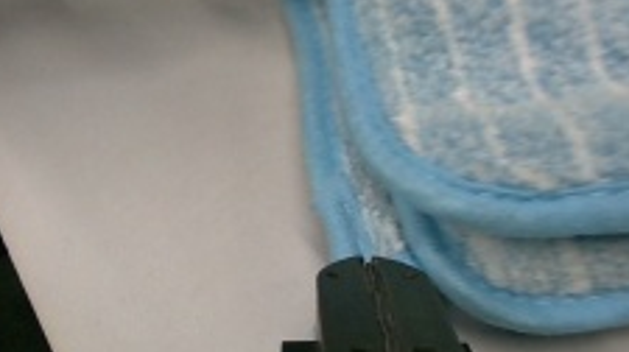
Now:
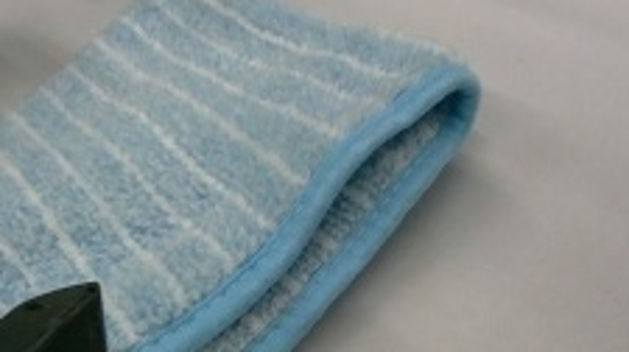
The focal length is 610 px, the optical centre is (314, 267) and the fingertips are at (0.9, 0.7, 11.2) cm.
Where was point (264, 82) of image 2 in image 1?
out of view
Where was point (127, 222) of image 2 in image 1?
[605, 39]
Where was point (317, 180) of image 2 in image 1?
out of view
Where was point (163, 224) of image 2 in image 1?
out of view
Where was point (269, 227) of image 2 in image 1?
out of view
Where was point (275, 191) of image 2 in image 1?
out of view
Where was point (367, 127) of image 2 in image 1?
out of view
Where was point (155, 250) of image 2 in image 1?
out of view
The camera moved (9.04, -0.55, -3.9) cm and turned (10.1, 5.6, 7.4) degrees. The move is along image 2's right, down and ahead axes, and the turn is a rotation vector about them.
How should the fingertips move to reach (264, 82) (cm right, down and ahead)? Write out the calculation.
Same point in image 1: out of view, so can't triangulate
Depth by eye ≈ 18.4 cm
Right of the camera = (x - centre x) · depth / focal length = (264 - 314) · 18.4 / 610 = -1.5 cm
Down from the camera = (y - centre y) · depth / focal length = (82 - 267) · 18.4 / 610 = -5.6 cm
From the fingertips = (right, down, depth) - fingertips = (-1.5, -5.6, 18.4) - (0.9, 0.7, 11.2) = (-2.4, -6.3, 7.2) cm
Between the fingers? no
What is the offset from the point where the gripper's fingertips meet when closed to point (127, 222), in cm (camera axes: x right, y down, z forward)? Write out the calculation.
Same point in image 1: (605, 39)
Lens distortion: small
Corrected for the turn = (605, 39) rotated by (-10.1, -5.6, -7.4) degrees = (500, 133)
Parallax in x = 500 - 127 = 373 px
Pixels from centre = 500 - 314 = 186 px
Depth = (focal length · move right - pixels from centre · move ahead) / parallax = (610 · 9.04 - 186 · (-3.9)) / 373 = (5514.4 - (-725.4)) / 373 = 6239.8 / 373 = 16.7 cm
Right of the camera = (x - centre x) · depth / focal length = (127 - 314) · 16.7 / 610 = -5.1 cm
Down from the camera = (y - centre y) · depth / focal length = (222 - 267) · 16.7 / 610 = -1.2 cm
From the fingertips = (right, down, depth) - fingertips = (-5.1, -1.2, 16.7) - (0.9, 0.7, 11.2) = (-6.0, -1.9, 5.5) cm
Between the fingers? no
